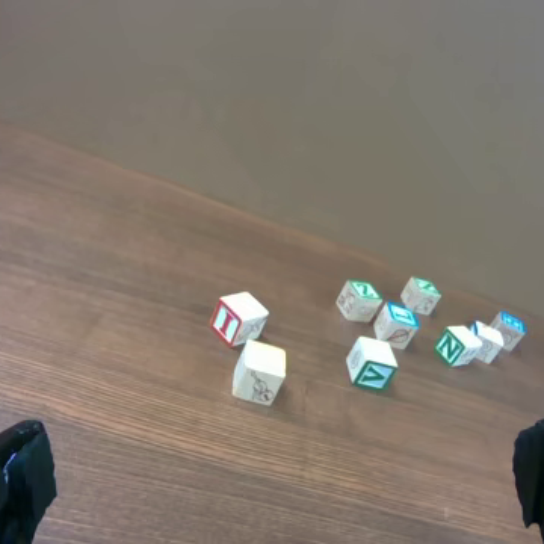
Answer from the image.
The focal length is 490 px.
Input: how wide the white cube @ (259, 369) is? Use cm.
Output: 3.4 cm
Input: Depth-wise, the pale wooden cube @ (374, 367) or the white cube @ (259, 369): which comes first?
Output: the white cube
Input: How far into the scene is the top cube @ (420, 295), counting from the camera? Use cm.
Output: 55.5 cm
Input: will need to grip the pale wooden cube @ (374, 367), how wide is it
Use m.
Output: 0.043 m
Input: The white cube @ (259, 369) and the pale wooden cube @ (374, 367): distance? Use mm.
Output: 112 mm
